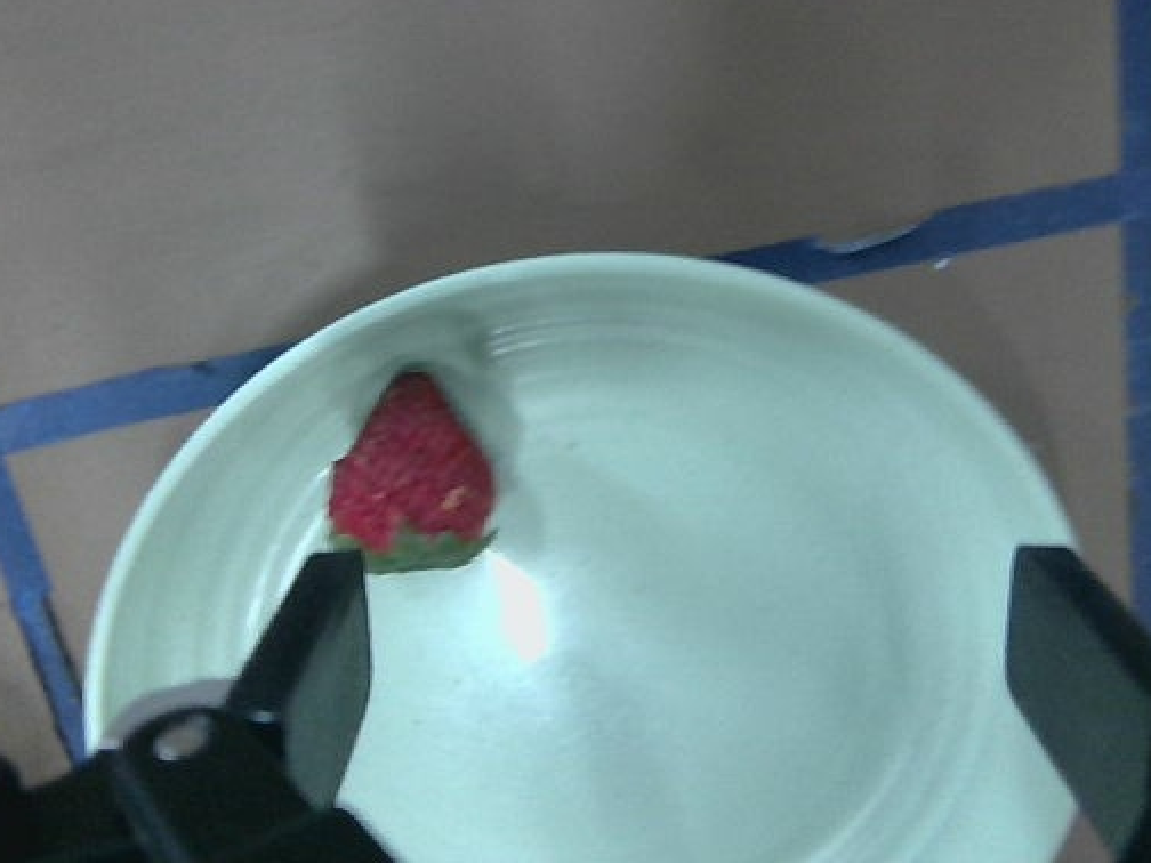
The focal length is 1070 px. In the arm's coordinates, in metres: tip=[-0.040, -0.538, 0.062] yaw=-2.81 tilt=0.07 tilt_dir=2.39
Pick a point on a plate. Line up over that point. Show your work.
Plate: at (720, 644)
Spot straight below the gripper: (665, 438)
Gap right in the picture ≈ 0.012 m
Gap up in the picture ≈ -0.049 m
Picture right, in the arm's axes = (cos(yaw), sin(yaw)) = (cos(-2.81), sin(-2.81)) = (-0.946, -0.326)
Picture up, in the arm's axes = (-sin(yaw), cos(yaw)) = (0.326, -0.946)
Move = gap right × picture right + gap up × picture up = 0.012 × (-0.946, -0.326) + (-0.049) × (0.326, -0.946) = (-0.027, 0.042) m
New position = tip + move = (-0.040, -0.538) + (-0.027, 0.042) = (-0.067, -0.496) m
Length of the move = √((-0.027)² + 0.042²) = 0.050 m
Lined up before moving (within 0.02 m)? 0.050 ≥ 0.02, so no
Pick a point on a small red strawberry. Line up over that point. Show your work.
Small red strawberry: at (412, 498)
Spot straight below the gripper: (665, 438)
Gap right in the picture ≈ -0.046 m
Gap up in the picture ≈ -0.002 m
Picture right, in the arm's axes = (cos(yaw), sin(yaw)) = (cos(-2.81), sin(-2.81)) = (-0.946, -0.326)
Picture up, in the arm's axes = (-sin(yaw), cos(yaw)) = (0.326, -0.946)
Move = gap right × picture right + gap up × picture up = -0.046 × (-0.946, -0.326) + (-0.002) × (0.326, -0.946) = (0.043, 0.017) m
New position = tip + move = (-0.040, -0.538) + (0.043, 0.017) = (0.003, -0.521) m
Length of the move = √(0.043² + 0.017²) = 0.046 m
Lined up before moving (within 0.02 m)? 0.046 ≥ 0.02, so no
